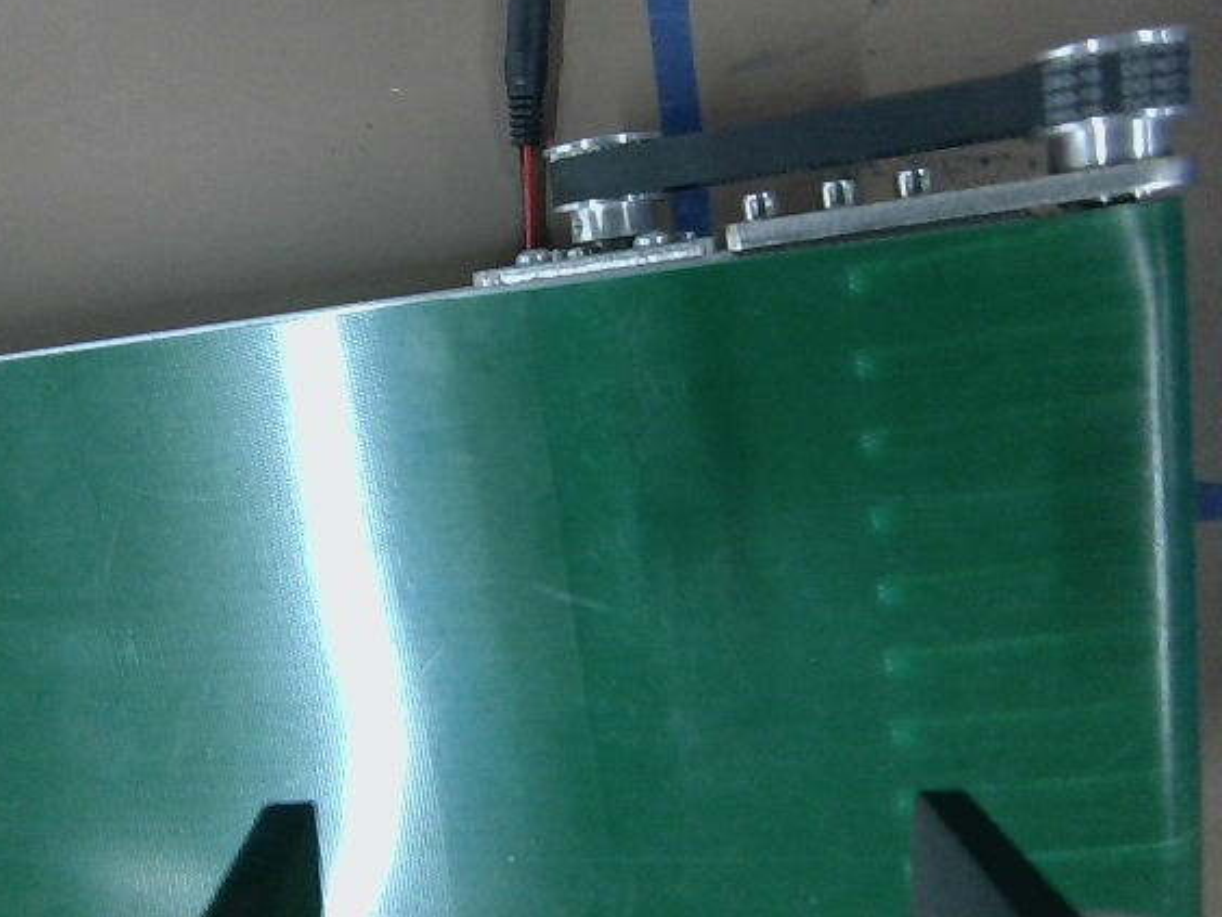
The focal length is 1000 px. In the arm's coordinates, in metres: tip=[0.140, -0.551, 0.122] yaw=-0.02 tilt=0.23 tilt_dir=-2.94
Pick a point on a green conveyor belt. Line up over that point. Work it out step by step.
Green conveyor belt: at (612, 592)
Where the gripper would land: (650, 690)
Offset right in the picture ≈ -0.008 m
Offset up in the picture ≈ 0.021 m
Picture right, in the arm's axes = (cos(yaw), sin(yaw)) = (cos(-0.02), sin(-0.02)) = (1.000, -0.020)
Picture up, in the arm's axes = (-sin(yaw), cos(yaw)) = (0.020, 1.000)
Move = offset right × picture right + offset up × picture up = -0.008 × (1.000, -0.020) + 0.021 × (0.020, 1.000) = (-0.008, 0.021) m
New position = tip + move = (0.140, -0.551) + (-0.008, 0.021) = (0.132, -0.530) m
Length of the move = √((-0.008)² + 0.021²) = 0.022 m
Lined up to begin with (within 0.02 m)? 0.022 ≥ 0.02, so no
